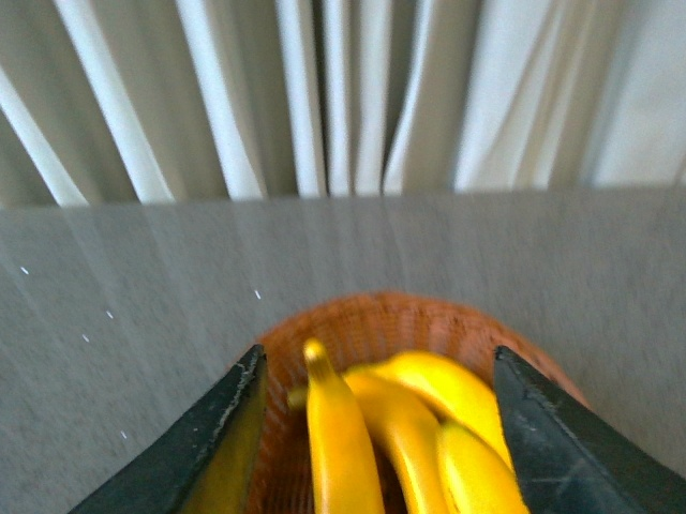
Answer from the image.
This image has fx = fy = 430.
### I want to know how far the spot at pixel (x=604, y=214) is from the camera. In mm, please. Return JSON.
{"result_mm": 522}

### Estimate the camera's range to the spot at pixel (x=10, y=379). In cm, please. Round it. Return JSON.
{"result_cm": 38}

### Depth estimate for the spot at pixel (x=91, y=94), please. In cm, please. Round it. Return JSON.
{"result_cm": 55}

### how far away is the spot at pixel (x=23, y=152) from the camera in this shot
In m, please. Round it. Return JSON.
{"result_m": 0.59}

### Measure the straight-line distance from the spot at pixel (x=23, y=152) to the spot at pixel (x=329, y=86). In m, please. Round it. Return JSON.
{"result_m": 0.45}

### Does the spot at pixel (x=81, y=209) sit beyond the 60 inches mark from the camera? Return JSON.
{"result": false}

